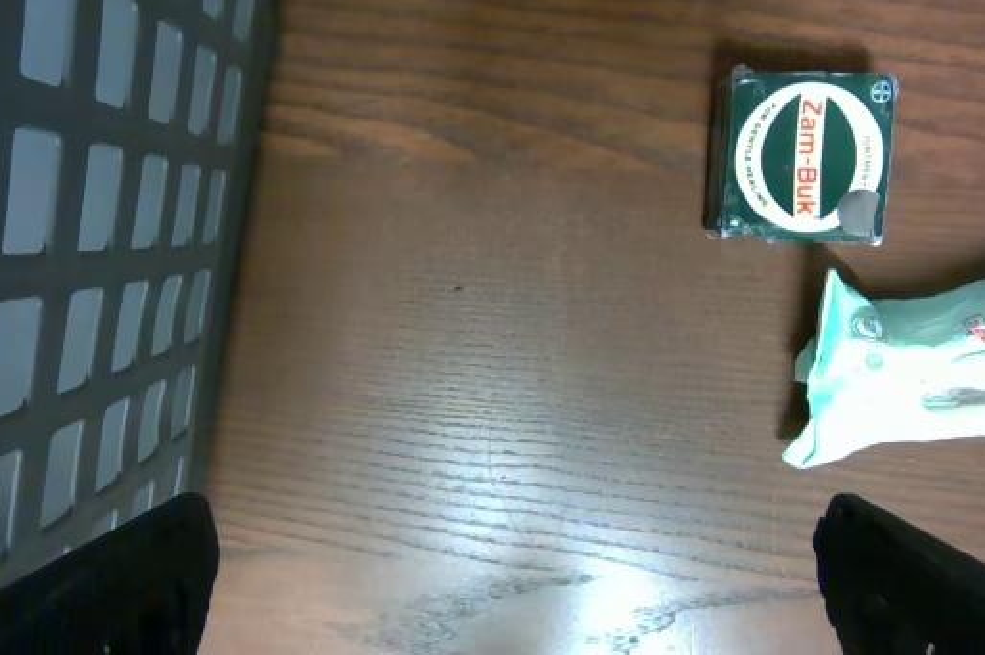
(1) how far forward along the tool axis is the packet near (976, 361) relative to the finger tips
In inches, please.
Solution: approximately 4.9 inches
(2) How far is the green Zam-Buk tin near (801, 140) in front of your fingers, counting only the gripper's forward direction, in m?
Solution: approximately 0.167 metres
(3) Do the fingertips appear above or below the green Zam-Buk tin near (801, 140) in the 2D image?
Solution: below
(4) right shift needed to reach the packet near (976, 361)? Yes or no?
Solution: yes
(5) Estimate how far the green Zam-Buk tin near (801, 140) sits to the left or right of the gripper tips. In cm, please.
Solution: 11.0 centimetres to the right
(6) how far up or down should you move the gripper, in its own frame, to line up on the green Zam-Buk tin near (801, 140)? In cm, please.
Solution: 2.8 centimetres up
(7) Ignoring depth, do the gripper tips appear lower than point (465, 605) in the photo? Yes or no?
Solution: no
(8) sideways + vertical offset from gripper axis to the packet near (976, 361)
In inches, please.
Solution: 6.7 inches to the right, 1.7 inches down
